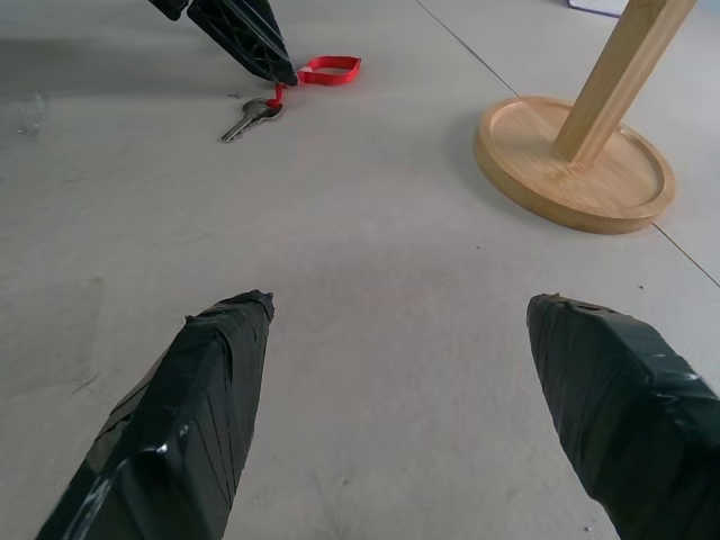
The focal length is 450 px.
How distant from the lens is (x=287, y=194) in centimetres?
23.1

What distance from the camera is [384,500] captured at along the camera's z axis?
14.3 centimetres

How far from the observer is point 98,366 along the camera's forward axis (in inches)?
6.26

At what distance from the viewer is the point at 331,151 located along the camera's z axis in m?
0.258

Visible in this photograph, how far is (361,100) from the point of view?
0.969 ft

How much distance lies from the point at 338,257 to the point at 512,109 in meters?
0.177

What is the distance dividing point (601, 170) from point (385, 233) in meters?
0.149

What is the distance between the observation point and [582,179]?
258 millimetres

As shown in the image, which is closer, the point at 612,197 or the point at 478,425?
the point at 478,425

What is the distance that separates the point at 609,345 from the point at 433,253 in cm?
15.1

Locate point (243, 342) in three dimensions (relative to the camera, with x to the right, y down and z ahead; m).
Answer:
(-0.020, 0.013, 0.080)

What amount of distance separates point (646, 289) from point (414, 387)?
141 millimetres

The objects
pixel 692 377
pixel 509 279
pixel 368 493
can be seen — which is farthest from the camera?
pixel 509 279

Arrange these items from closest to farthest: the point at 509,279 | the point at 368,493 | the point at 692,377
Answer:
the point at 692,377 → the point at 368,493 → the point at 509,279

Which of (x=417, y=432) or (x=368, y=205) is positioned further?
(x=368, y=205)

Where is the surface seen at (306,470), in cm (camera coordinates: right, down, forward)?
(-1.5, 6.6, 14.6)

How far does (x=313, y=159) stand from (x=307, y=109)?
1.91 inches

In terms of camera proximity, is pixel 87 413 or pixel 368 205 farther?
pixel 368 205

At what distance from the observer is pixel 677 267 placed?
23.7cm

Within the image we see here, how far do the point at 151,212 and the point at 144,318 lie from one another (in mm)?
61

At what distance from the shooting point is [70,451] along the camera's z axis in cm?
14.0

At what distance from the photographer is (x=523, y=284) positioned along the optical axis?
215 millimetres

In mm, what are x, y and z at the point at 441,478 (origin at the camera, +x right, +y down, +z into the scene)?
(30, 71, 150)
